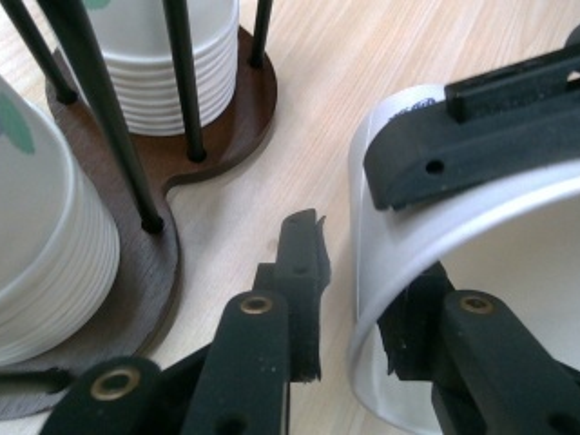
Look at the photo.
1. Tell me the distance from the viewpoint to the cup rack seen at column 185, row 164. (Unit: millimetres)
177
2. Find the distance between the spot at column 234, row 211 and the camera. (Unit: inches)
7.3
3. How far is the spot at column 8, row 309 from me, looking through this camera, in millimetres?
99
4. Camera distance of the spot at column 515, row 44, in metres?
0.265
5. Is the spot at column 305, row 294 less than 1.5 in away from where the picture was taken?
Nope
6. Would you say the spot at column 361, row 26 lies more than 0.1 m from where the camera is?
Yep
